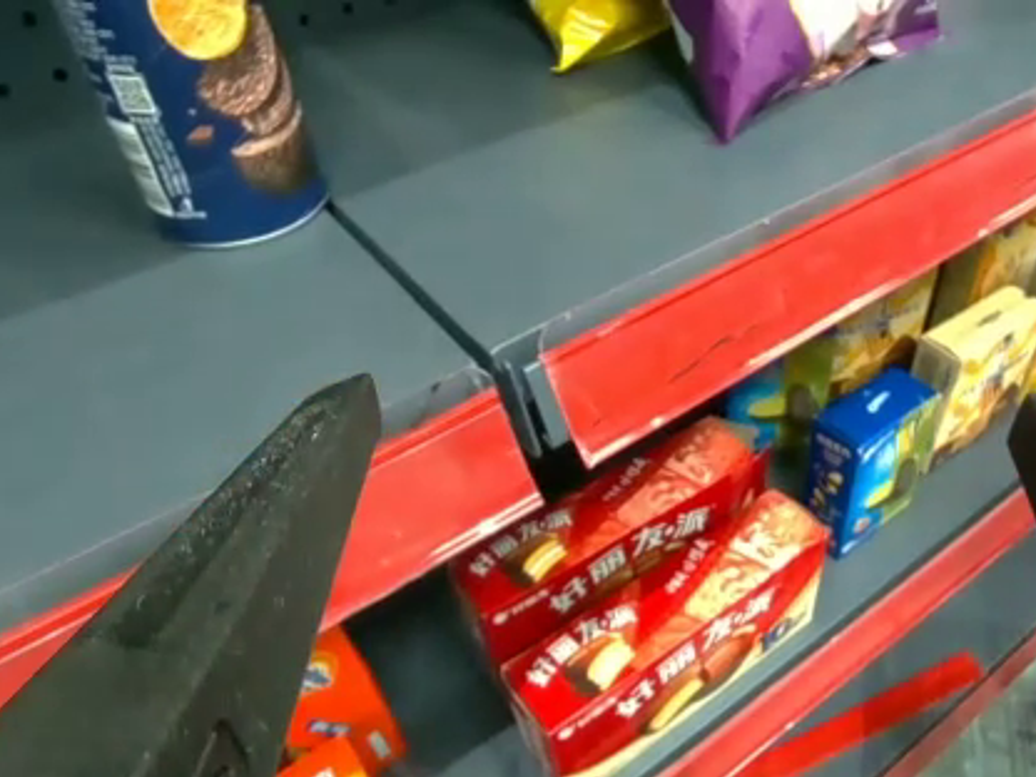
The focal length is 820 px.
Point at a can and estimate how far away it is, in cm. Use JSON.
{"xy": [185, 63], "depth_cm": 25.5}
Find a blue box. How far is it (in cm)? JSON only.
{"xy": [870, 452], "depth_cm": 60.9}
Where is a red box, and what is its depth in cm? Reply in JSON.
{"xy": [666, 643], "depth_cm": 52.1}
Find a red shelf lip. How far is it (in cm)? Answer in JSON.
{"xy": [656, 362], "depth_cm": 27.8}
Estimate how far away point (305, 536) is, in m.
0.099
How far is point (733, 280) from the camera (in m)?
0.289
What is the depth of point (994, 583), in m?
1.109
